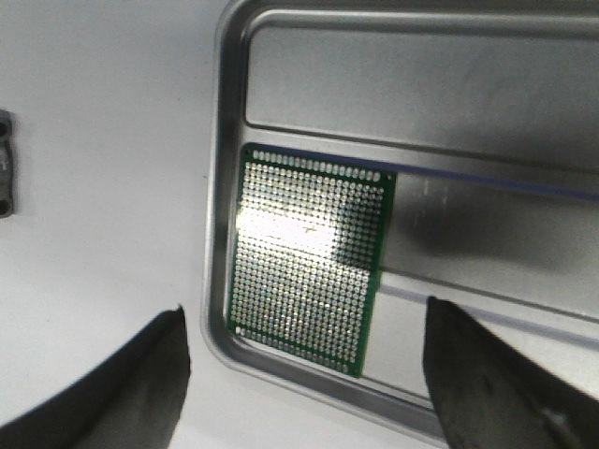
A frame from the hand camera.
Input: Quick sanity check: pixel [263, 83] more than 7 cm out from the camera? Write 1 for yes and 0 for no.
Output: 1
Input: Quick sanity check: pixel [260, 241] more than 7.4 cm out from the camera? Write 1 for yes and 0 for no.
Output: 1
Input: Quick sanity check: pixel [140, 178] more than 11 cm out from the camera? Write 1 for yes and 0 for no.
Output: 1
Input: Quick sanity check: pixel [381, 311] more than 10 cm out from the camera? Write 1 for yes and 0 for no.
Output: 1
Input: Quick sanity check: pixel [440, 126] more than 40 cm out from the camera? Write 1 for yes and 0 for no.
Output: 0
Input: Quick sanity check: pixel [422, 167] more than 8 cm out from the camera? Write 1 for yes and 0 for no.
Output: 1
